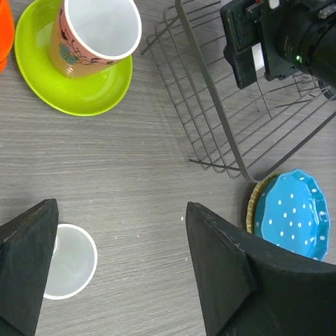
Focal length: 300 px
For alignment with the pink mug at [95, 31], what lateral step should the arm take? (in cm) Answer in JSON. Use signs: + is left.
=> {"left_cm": 3.1}
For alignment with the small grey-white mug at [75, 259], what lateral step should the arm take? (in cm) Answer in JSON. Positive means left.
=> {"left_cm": 4.9}
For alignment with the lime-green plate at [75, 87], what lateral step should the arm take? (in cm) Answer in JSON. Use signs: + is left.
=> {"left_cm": 6.0}
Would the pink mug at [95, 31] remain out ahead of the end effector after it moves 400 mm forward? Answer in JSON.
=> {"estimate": false}
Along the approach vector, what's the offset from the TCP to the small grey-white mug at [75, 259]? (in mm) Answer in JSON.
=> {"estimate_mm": 46}
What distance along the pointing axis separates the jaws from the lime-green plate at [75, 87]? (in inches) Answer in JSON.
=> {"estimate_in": 9.5}
